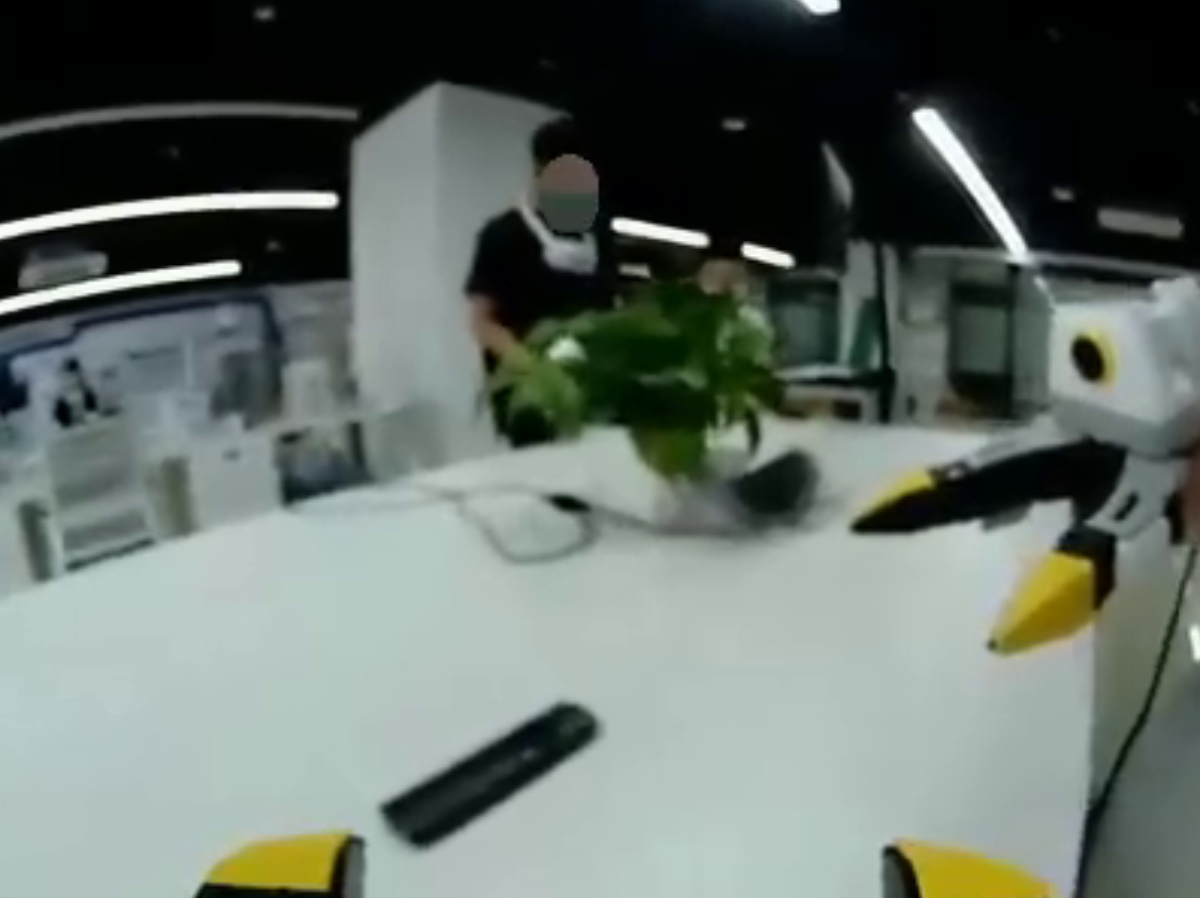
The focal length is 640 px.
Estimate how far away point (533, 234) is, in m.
1.543
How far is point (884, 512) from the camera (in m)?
0.295
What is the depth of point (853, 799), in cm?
31.9
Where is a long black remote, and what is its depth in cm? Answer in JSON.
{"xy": [488, 775], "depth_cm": 34.5}
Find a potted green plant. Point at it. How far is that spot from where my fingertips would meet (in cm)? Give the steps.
Where the fingertips would meet: at (616, 775), depth ≈ 12.4 cm
Potted green plant: at (675, 367), depth ≈ 72.1 cm
Ahead = object depth - fingertip depth = 72.1 - 12.4 = 59.7 cm
Right of the fingertips ≈ 5.6 cm
Down from the fingertips ≈ -23.7 cm
Total distance = √(ahead² + right² + down²) = √(59.7² + 5.6² + (-23.7)²) = 64.5 cm
